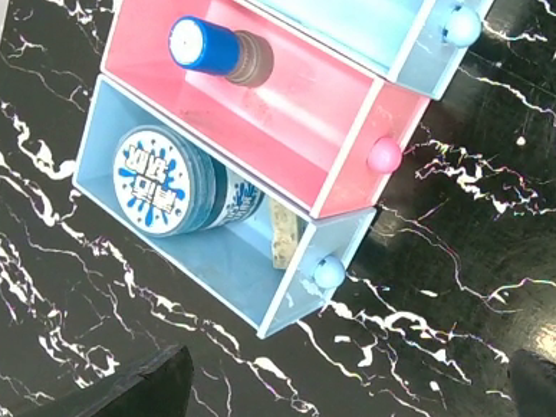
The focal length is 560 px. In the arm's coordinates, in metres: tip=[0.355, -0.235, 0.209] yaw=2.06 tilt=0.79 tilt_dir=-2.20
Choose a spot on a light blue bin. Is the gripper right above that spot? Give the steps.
Light blue bin: at (229, 258)
Where the gripper would land: (490, 266)
Error right in the image ~ -0.160 m
Error up in the image ~ 0.000 m
Image right, in the arm's axes = (cos(yaw), sin(yaw)) = (cos(2.06), sin(2.06)) = (-0.470, 0.883)
Image up, in the arm's axes = (-sin(yaw), cos(yaw)) = (-0.883, -0.470)
Move = error right * image right + error up * image up = -0.160 * (-0.470, 0.883) + 0.000 * (-0.883, -0.470) = (0.075, -0.141) m
New position = tip + move = (0.355, -0.235) + (0.075, -0.141) = (0.430, -0.376) m
Length of the move = sqrt(0.075**2 + (-0.141)**2) = 0.160 m
Lined up (within 0.02 m)? 0.160 >= 0.02, so no
